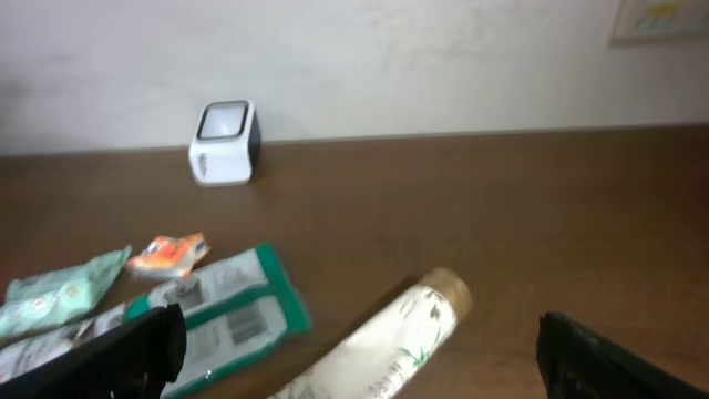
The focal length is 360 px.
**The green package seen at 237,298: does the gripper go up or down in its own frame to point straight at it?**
down

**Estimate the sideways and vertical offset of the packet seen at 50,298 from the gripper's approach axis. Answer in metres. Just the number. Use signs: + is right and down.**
(-0.284, 0.154)

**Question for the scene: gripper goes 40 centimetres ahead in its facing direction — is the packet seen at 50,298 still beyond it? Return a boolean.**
false

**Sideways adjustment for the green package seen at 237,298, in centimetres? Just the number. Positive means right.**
-11.0

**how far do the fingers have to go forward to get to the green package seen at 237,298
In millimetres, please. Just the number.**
199

